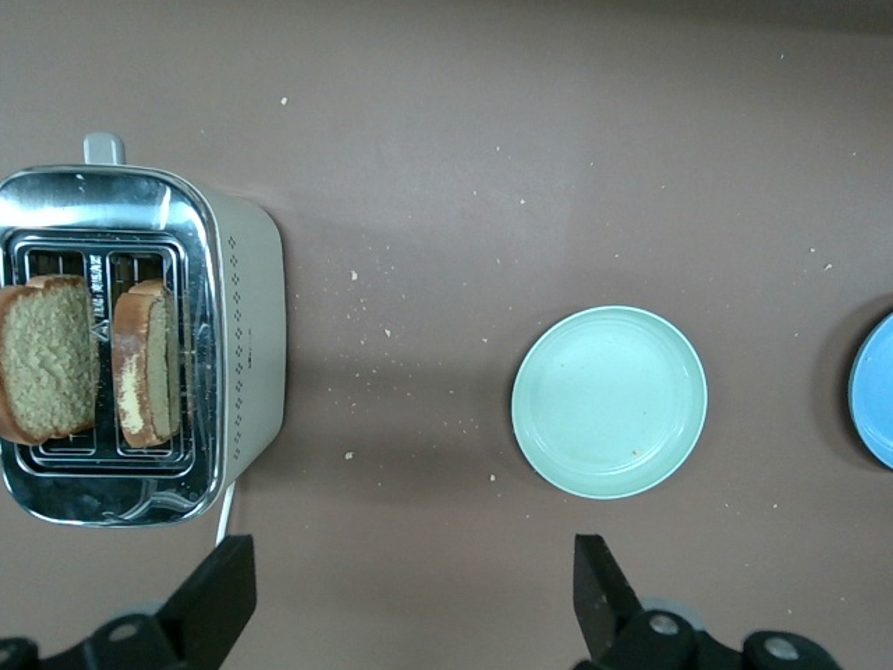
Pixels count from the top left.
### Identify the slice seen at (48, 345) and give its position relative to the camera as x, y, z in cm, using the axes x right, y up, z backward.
[-25.9, -0.3, -34.4]

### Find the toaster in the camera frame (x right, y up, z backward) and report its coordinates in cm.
[-22.4, 7.8, -34.6]

